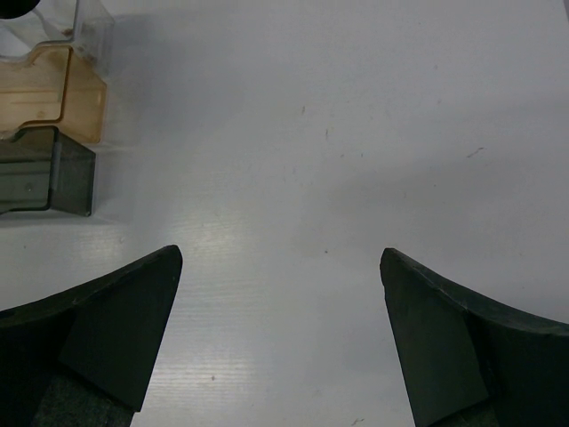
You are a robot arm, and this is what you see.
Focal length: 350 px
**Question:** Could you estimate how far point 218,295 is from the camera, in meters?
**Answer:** Roughly 0.345 m

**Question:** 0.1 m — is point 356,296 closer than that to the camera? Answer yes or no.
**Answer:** No

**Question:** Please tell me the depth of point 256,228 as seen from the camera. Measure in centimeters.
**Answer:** Roughly 35.5 cm

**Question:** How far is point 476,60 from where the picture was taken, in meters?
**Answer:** Roughly 0.369 m

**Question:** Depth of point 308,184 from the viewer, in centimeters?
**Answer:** Roughly 35.9 cm

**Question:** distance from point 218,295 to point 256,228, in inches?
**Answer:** Roughly 3.0 in

